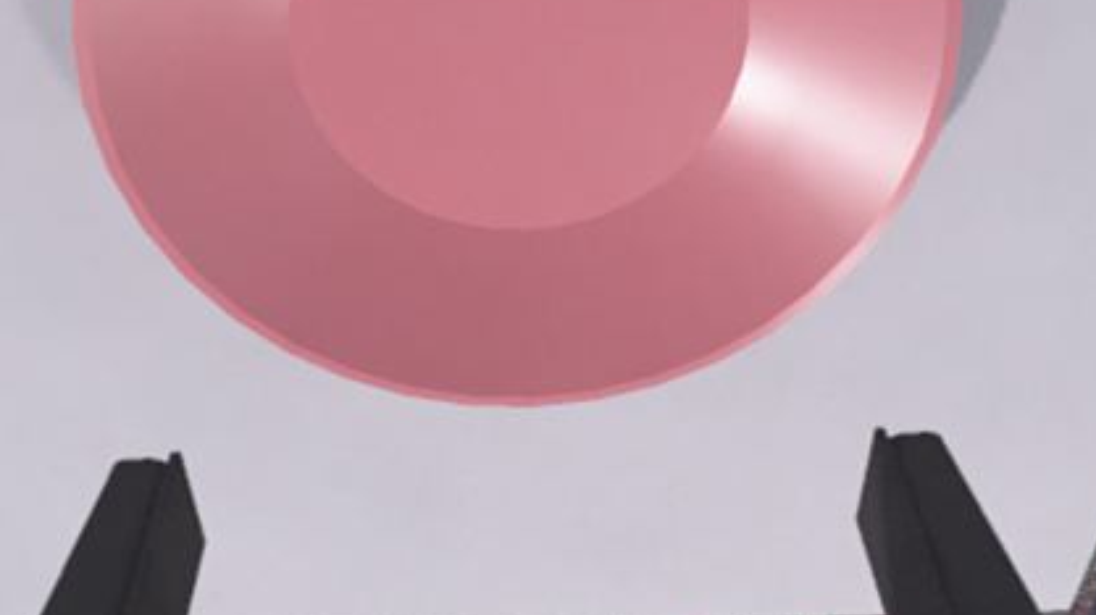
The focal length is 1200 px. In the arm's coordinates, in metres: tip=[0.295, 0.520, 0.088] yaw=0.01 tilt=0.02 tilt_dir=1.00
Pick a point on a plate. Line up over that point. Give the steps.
Plate: pixel (516, 6)
Where the gripper would land: (509, 25)
Offset right in the picture ≈ 0.001 m
Offset up in the picture ≈ 0.004 m
Picture right, in the arm's axes = (cos(yaw), sin(yaw)) = (cos(0.01), sin(0.01)) = (1.000, 0.010)
Picture up, in the arm's axes = (-sin(yaw), cos(yaw)) = (-0.010, 1.000)
Move = offset right × picture right + offset up × picture up = 0.001 × (1.000, 0.010) + 0.004 × (-0.010, 1.000) = (0.001, 0.004) m
Target = tip + move = (0.295, 0.520) + (0.001, 0.004) = (0.296, 0.524) m
Distance to move = √(0.001² + 0.004²) = 0.004 m
Already lined up (within 0.02 m)? 0.004 < 0.02, so yes
